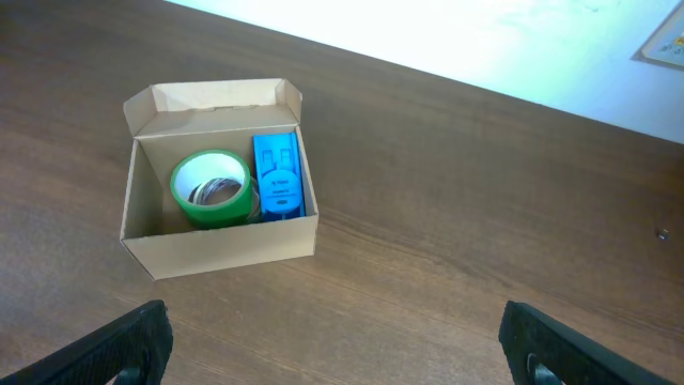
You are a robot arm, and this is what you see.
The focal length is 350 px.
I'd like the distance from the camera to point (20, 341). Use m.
0.353 meters
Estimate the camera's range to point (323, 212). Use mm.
486 millimeters
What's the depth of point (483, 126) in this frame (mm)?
633 millimeters
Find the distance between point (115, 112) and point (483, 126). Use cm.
62.7 centimeters
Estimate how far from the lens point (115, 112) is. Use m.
0.550 meters
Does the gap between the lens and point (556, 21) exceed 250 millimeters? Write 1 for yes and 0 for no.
1
